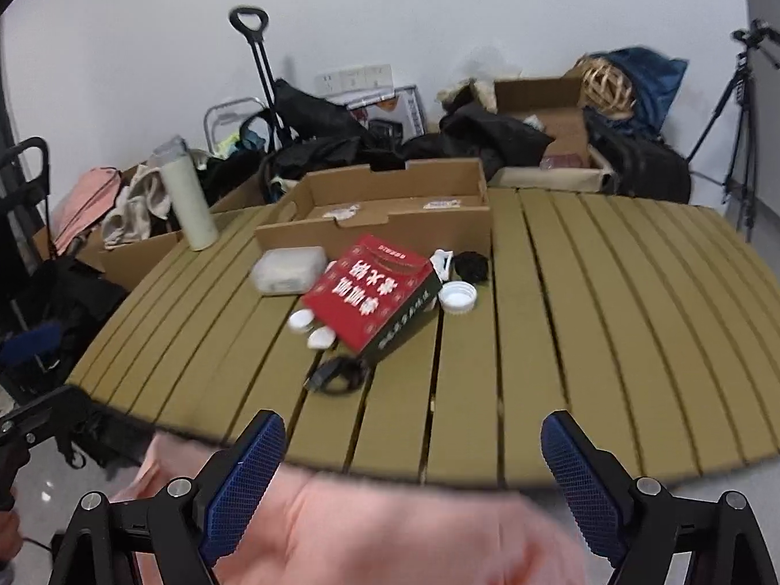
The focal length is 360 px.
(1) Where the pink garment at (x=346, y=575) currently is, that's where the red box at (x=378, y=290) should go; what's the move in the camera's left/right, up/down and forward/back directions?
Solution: Left 0.012 meters, then down 0.199 meters, then back 0.149 meters.
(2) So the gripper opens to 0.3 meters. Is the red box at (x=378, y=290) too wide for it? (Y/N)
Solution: N.
